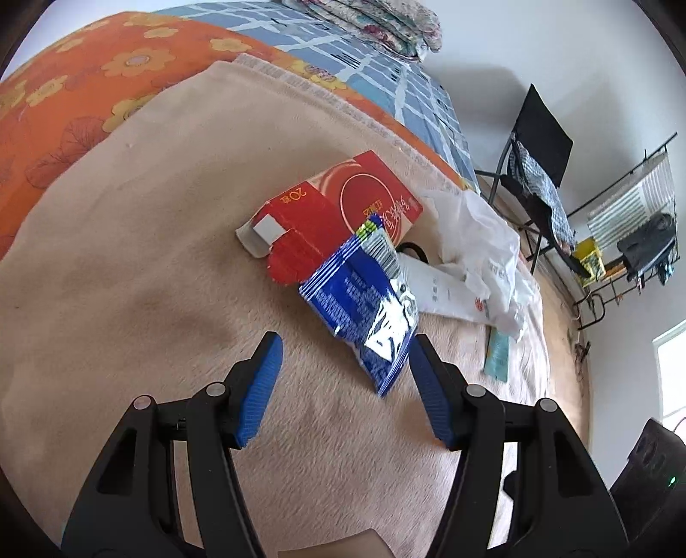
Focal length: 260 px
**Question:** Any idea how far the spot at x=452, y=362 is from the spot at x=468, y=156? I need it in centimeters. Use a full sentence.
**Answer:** The direct distance between the spot at x=452, y=362 and the spot at x=468, y=156 works out to 64.0 cm.

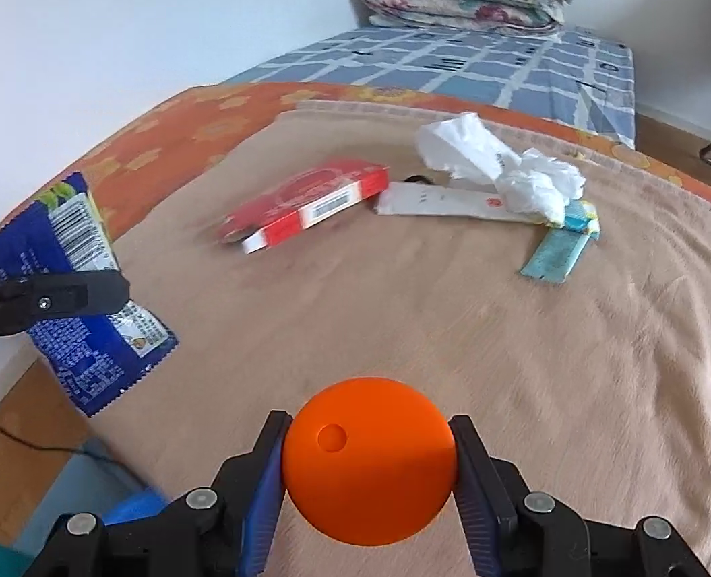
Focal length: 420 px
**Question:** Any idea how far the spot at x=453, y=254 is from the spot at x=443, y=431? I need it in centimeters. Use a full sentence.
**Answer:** The direct distance between the spot at x=453, y=254 and the spot at x=443, y=431 works out to 24.9 cm.

